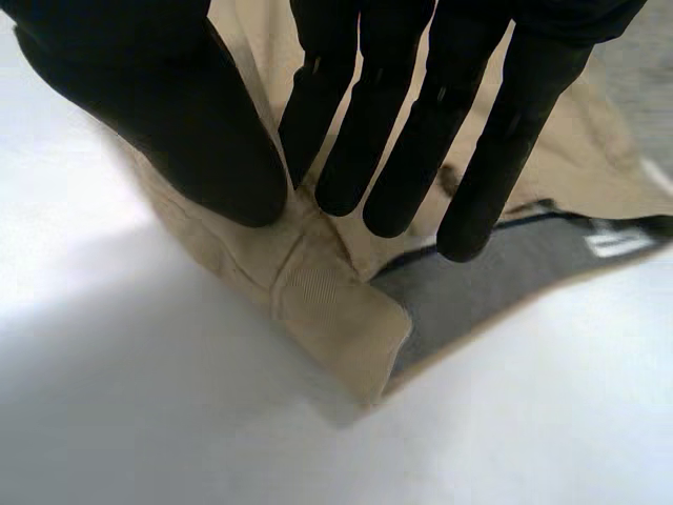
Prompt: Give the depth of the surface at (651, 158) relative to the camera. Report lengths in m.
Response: Approx. 0.510 metres.

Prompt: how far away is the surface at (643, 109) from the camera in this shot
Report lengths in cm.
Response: Approx. 50.2 centimetres.

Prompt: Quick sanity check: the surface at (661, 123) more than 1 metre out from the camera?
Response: No.

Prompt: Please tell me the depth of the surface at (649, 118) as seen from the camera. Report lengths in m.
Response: Approx. 0.501 metres.

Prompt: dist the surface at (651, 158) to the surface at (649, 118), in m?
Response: Approx. 0.049 metres.

